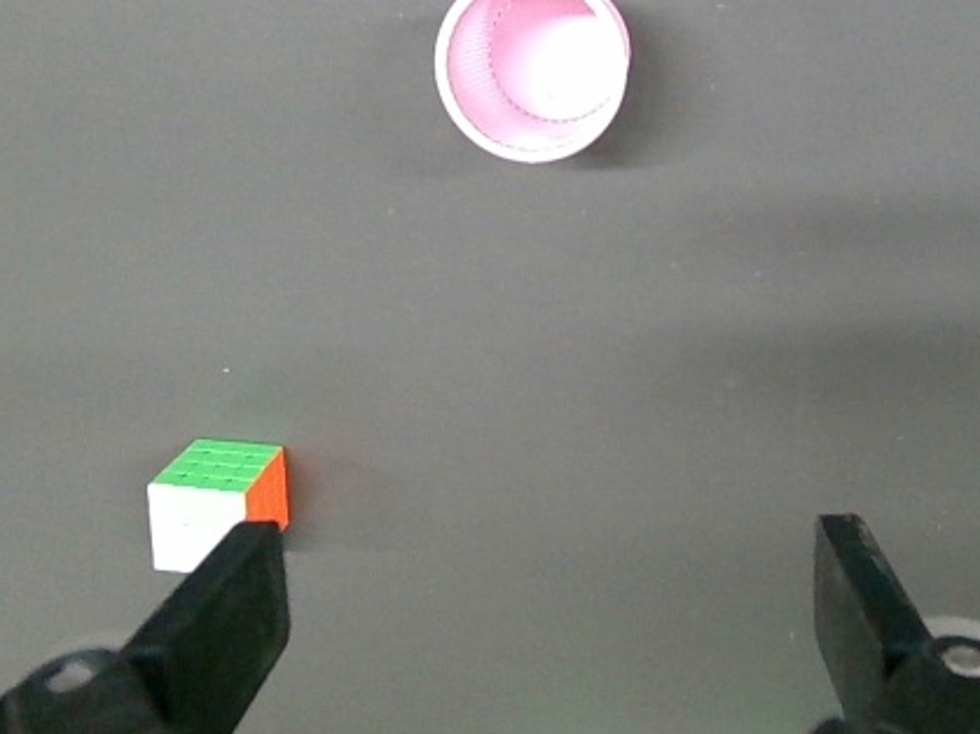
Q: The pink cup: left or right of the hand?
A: left
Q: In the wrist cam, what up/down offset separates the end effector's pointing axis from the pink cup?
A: up by 12.5 centimetres
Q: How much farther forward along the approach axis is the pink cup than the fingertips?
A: ~36.4 centimetres
